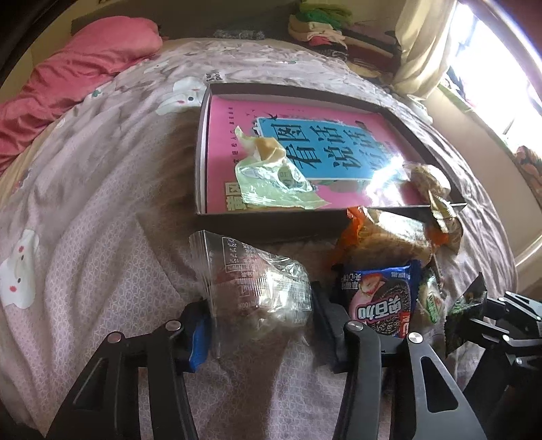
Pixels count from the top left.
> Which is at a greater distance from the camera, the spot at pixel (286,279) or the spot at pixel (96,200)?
The spot at pixel (96,200).
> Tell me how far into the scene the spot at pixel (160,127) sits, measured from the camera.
19.2 cm.
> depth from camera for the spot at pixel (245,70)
37.5 cm.
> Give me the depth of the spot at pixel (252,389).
8.5 cm.
